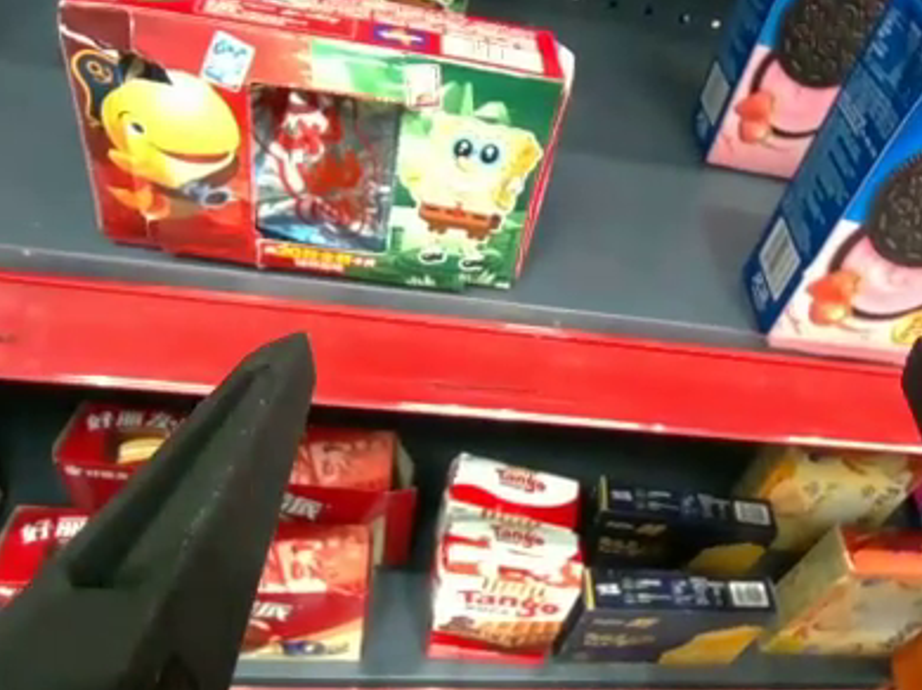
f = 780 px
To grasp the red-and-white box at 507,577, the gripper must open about 104 mm.
